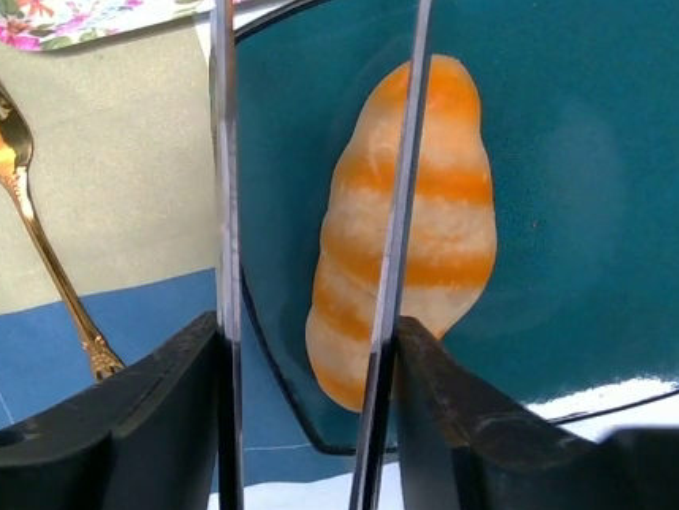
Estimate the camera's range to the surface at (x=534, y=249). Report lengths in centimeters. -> Depth: 24.2 centimeters.
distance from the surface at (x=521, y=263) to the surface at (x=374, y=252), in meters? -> Around 0.071 meters, point to point.
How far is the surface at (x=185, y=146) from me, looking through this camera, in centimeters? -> Roughly 23.5 centimeters from the viewpoint.
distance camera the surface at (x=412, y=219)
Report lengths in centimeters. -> Its depth is about 20.1 centimeters.
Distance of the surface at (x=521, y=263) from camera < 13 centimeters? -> No.
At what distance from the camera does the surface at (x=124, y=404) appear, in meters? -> 0.090 meters.
